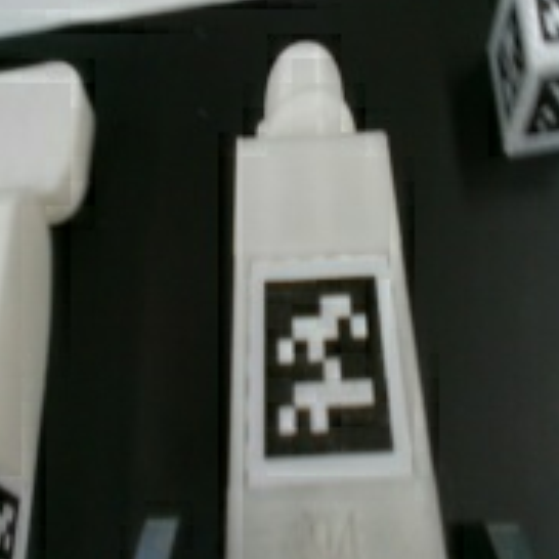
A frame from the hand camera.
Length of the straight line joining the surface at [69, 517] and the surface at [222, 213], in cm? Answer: 8.2 cm
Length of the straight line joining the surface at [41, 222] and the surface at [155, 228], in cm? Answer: 4.0 cm
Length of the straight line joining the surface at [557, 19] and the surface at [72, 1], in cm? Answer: 20.6 cm
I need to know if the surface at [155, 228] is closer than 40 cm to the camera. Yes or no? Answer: yes
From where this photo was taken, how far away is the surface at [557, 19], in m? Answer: 0.158 m
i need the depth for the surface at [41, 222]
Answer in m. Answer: 0.184 m
